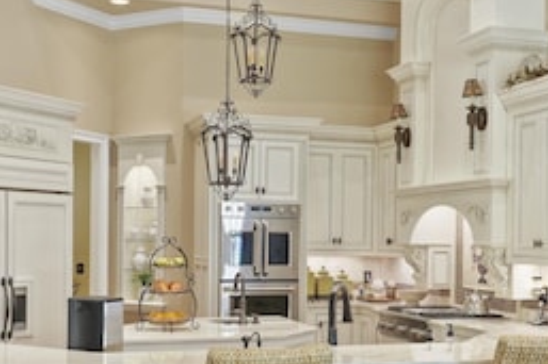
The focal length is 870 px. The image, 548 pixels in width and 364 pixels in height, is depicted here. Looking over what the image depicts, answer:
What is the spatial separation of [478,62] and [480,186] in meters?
0.93

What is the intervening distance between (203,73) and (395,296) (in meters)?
2.79

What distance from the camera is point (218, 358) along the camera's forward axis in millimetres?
2706

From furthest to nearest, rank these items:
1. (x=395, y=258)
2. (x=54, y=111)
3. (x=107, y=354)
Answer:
(x=395, y=258) > (x=54, y=111) > (x=107, y=354)

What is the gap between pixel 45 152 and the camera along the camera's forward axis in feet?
22.3

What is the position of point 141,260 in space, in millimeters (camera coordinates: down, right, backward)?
(748, -1244, -8163)

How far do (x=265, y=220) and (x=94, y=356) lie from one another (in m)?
4.84

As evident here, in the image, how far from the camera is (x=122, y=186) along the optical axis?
8533 millimetres

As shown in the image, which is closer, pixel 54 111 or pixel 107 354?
pixel 107 354

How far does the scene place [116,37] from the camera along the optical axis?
8716mm

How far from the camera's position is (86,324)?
350 cm

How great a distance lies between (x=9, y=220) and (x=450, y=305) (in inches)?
146

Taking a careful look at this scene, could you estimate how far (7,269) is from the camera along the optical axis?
20.9 ft

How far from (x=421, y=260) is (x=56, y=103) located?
139 inches

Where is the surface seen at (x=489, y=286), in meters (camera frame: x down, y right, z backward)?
(0.82, 1.67, -6.75)

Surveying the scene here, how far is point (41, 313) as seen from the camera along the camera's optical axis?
666 cm

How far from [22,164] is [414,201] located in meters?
3.29

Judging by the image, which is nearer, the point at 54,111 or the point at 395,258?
the point at 54,111

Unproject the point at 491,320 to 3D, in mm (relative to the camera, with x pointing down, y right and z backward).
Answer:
(993, 1551, -6173)

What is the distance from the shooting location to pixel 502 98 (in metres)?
6.34

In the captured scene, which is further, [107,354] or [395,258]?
[395,258]

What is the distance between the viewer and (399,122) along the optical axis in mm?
7850

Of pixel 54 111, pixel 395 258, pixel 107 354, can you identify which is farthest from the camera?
pixel 395 258
